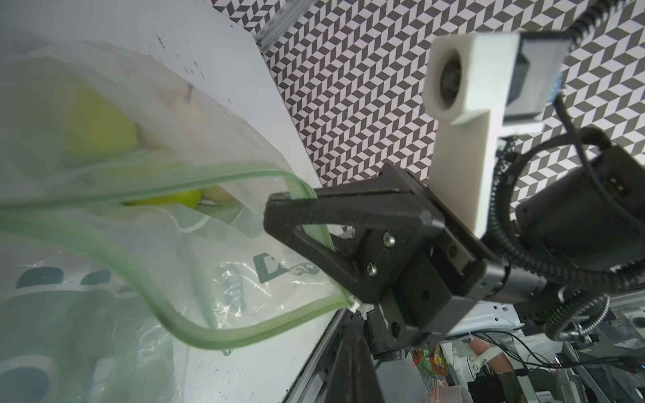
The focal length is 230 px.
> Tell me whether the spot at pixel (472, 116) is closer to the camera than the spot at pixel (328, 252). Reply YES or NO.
YES
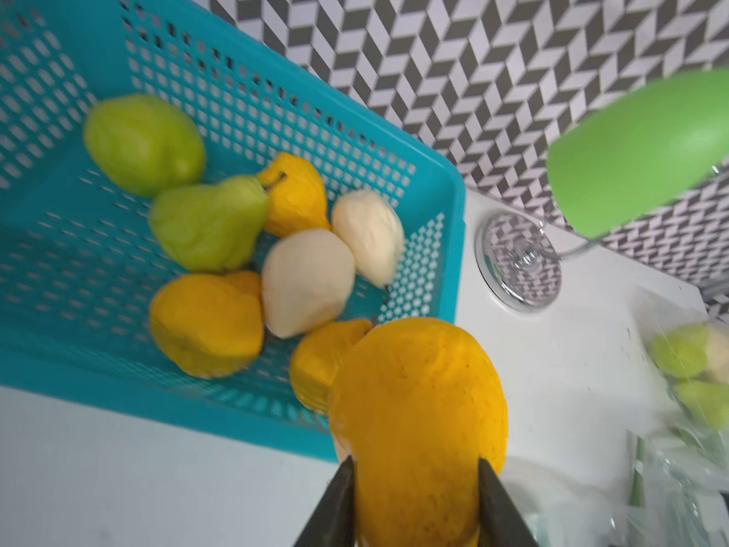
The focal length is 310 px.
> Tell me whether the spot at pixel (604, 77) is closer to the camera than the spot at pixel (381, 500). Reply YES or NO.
NO
